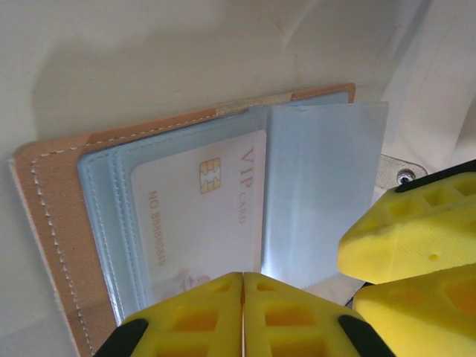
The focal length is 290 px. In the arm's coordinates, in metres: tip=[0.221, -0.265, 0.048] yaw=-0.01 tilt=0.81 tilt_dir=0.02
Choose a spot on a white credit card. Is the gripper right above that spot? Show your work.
White credit card: pixel (198, 196)
Where the gripper would land: (198, 255)
Gap right in the picture ~ 0.002 m
Gap up in the picture ~ 0.024 m
Picture right, in the arm's axes = (cos(yaw), sin(yaw)) = (cos(-0.01), sin(-0.01)) = (1.000, -0.010)
Picture up, in the arm's axes = (-sin(yaw), cos(yaw)) = (0.010, 1.000)
Move = gap right * picture right + gap up * picture up = 0.002 * (1.000, -0.010) + 0.024 * (0.010, 1.000) = (0.002, 0.024) m
Target = tip + move = (0.221, -0.265) + (0.002, 0.024) = (0.223, -0.241) m
Distance to move = sqrt(0.002**2 + 0.024**2) = 0.024 m
Lined up (within 0.02 m)? 0.024 >= 0.02, so no
